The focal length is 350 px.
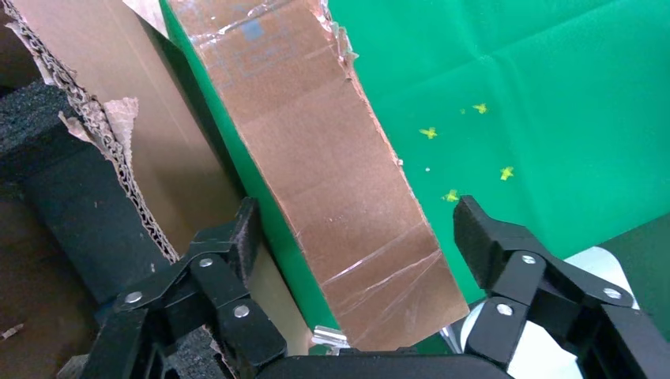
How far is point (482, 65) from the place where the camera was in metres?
0.38

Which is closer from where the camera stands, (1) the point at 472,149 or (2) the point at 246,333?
(2) the point at 246,333

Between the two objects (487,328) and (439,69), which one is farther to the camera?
(439,69)

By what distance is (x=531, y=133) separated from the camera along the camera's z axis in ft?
1.29

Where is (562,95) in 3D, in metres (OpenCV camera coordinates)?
(0.258, -0.112, 0.389)

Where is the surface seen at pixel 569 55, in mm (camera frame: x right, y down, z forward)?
(262, -155, 383)

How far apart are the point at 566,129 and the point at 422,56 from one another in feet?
0.63

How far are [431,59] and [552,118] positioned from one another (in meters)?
0.16

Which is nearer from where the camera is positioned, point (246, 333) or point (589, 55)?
point (246, 333)

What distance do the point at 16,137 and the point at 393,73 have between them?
36.2cm

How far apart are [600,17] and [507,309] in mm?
446

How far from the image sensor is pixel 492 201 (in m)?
0.40

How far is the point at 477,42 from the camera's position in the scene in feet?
1.23

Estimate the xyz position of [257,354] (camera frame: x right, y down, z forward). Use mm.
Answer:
(-17, 36, 77)

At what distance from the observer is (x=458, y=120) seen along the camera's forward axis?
384 mm

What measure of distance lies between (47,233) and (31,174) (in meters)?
0.07

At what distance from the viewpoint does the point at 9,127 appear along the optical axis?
29.9 cm

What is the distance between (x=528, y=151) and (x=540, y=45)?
0.383ft

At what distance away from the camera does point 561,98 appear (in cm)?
38.9

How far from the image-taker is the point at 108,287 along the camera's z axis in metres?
0.42

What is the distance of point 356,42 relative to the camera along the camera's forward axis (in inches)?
14.23
